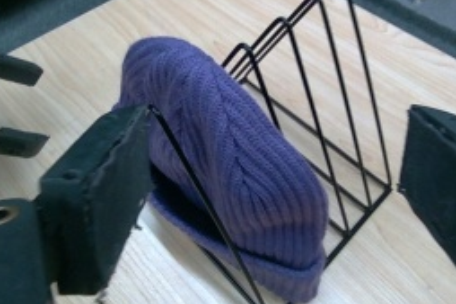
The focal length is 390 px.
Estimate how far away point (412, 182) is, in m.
0.095
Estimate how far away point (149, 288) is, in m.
0.303
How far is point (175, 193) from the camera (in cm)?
29.0
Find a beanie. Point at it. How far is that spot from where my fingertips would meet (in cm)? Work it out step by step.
Where the fingertips would meet: pixel (274, 126), depth ~ 11.2 cm
Beanie: pixel (232, 150), depth ~ 19.6 cm
Forward = object depth - fingertip depth = 19.6 - 11.2 = 8.4 cm
Right of the fingertips ~ -1.4 cm
Down from the fingertips ~ 1.7 cm
Distance = sqrt(forward**2 + right**2 + down**2) = sqrt(8.4**2 + (-1.4)**2 + 1.7**2) = 8.7 cm
